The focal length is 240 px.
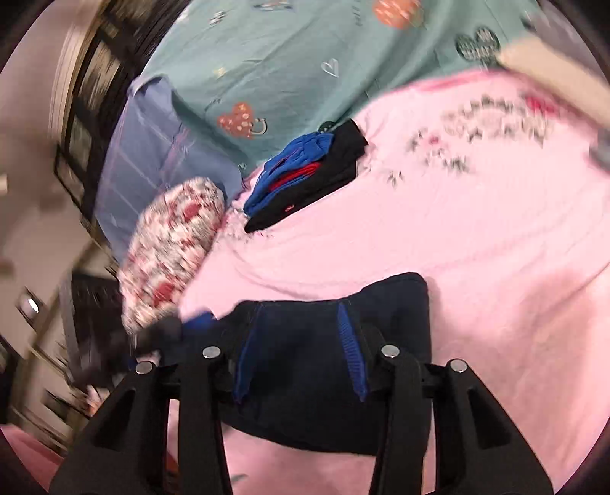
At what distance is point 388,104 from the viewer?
451mm

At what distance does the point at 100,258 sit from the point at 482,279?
9.429 ft

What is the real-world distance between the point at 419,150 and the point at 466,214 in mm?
174

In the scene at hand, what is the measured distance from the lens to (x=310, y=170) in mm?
452

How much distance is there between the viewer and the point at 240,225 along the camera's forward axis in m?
0.613

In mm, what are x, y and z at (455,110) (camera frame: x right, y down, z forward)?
(297, -266, 322)

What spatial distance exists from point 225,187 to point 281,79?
419 mm

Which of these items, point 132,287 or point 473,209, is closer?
point 473,209

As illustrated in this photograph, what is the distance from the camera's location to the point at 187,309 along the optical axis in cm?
51.6

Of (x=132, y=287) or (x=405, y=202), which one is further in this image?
(x=132, y=287)

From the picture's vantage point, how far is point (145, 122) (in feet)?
2.183

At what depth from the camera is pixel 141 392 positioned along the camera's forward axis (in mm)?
52

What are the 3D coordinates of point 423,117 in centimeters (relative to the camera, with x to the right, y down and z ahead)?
(24.6, -26.3, 37.3)

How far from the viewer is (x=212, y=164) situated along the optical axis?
0.747 metres

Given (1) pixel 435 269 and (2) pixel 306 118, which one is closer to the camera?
(1) pixel 435 269

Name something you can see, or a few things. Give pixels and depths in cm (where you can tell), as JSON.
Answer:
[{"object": "dark pants", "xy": [305, 343]}, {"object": "pink bedspread", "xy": [477, 236], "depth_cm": 18.6}]

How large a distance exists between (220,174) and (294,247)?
1.740 feet

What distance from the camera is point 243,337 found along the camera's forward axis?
0.090 metres
